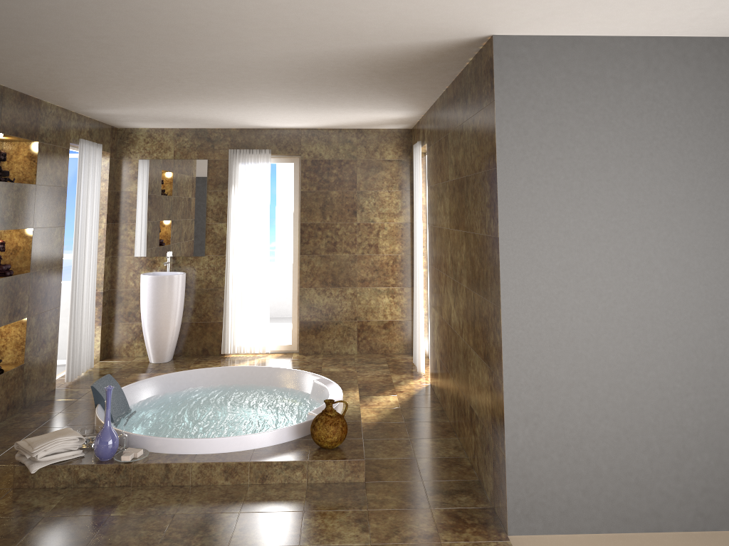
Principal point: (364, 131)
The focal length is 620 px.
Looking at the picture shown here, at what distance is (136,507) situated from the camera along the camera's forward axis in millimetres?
3273

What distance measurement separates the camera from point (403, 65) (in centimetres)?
398

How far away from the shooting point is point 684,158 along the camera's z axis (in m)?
3.25

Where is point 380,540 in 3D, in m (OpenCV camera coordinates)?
(0.08, 1.95, 2.94)

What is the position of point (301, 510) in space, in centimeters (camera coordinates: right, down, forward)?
(-33, 199, 324)

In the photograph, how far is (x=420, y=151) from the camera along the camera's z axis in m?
6.15

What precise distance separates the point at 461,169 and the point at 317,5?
1.79 m

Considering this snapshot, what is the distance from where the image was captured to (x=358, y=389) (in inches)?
196

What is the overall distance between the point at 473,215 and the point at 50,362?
13.3 ft

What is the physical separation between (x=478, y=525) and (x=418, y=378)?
271 centimetres

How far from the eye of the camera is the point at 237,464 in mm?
3555

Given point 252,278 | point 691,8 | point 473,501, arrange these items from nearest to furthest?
point 691,8, point 473,501, point 252,278

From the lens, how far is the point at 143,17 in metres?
2.99

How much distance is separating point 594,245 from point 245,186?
14.8 ft

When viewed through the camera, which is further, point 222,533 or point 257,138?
point 257,138

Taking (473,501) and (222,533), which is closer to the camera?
(222,533)

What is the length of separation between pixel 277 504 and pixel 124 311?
404cm

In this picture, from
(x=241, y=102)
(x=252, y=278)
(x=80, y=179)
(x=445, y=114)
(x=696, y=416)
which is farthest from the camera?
(x=252, y=278)

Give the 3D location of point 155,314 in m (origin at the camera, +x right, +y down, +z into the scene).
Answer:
(-2.14, 1.88, 6.31)

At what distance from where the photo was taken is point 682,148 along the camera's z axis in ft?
10.7

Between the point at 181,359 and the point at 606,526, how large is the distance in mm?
4740

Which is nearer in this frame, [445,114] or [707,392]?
[707,392]

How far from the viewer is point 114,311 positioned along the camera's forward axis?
6.71 metres
